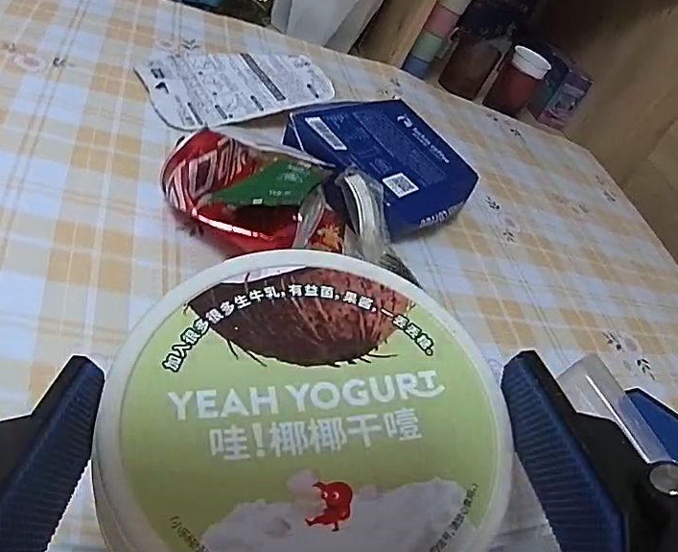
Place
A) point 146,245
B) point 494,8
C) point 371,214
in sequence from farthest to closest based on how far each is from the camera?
point 494,8 → point 371,214 → point 146,245

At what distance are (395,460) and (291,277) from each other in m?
0.04

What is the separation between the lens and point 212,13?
25.81 inches

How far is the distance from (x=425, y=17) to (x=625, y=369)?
0.49 metres

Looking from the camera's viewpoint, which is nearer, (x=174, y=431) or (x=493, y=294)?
(x=174, y=431)

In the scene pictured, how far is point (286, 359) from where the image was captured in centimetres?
11.4

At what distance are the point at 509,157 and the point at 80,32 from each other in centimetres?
53.0

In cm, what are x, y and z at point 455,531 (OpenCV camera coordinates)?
(2.1, 4.7, 10.0)

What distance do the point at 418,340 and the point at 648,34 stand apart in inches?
37.99

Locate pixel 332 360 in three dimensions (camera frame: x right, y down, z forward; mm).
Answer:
(-1, 17, 115)

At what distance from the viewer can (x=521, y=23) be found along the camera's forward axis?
40.68 inches

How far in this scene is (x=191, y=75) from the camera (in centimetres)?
49.5

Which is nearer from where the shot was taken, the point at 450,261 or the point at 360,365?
the point at 360,365

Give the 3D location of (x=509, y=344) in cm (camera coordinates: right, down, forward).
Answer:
(13.3, 5.5, 44.7)

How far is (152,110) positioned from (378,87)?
0.33 metres

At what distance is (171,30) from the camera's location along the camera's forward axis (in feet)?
1.85

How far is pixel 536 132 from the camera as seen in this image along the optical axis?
86.1 cm

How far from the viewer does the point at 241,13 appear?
2.444ft

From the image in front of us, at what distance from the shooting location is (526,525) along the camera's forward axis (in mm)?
346

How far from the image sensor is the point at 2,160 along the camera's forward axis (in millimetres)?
337

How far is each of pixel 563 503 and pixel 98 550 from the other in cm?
22.5

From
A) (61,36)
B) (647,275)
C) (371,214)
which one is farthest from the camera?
(647,275)
